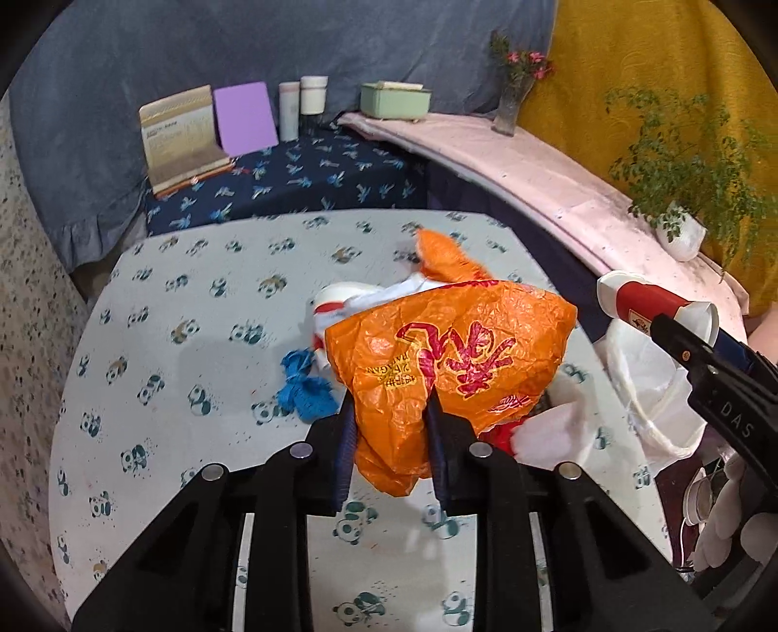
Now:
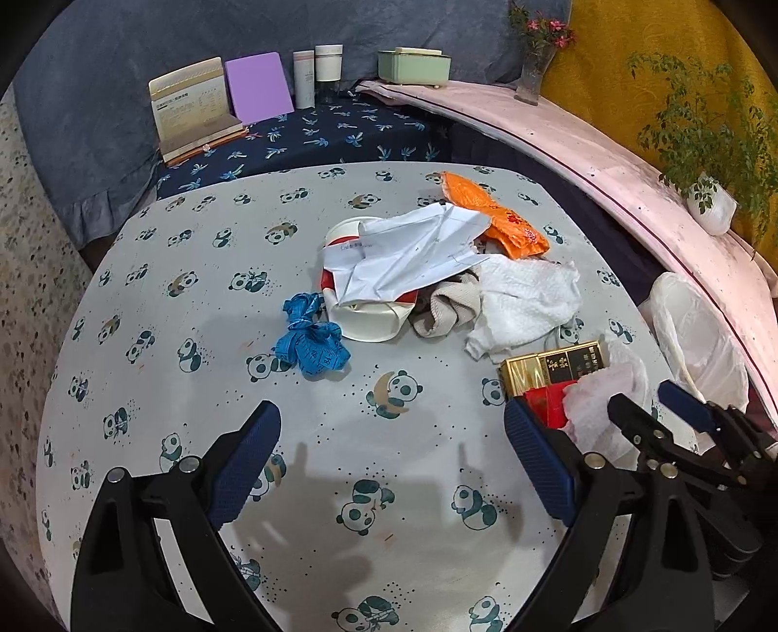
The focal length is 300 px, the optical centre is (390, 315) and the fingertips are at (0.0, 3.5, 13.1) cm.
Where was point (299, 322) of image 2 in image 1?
[296, 376]
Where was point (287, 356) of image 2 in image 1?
[286, 404]
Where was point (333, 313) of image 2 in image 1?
[324, 371]
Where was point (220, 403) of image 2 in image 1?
[232, 443]
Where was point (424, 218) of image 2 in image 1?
[402, 292]
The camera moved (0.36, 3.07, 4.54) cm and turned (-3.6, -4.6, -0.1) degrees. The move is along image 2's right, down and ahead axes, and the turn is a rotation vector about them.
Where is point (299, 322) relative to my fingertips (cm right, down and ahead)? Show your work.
In image 1: (296, 376)
Lens distortion: too large to triangulate
Depth ≈ 20.1 cm
Right of the camera ≈ -6.3 cm
Down from the camera ≈ 0.5 cm
From the fingertips = (right, down, depth) - fingertips = (-6.3, 0.5, 20.1) - (0.0, 3.5, 13.1) = (-6.3, -3.0, 7.0) cm
Between the fingers? no
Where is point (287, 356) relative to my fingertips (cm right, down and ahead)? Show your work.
In image 1: (286, 404)
Lens distortion: too large to triangulate
Depth ≈ 18.7 cm
Right of the camera ≈ -6.7 cm
Down from the camera ≈ 2.6 cm
From the fingertips = (right, down, depth) - fingertips = (-6.7, 2.6, 18.7) - (0.0, 3.5, 13.1) = (-6.7, -0.9, 5.6) cm
Between the fingers? no
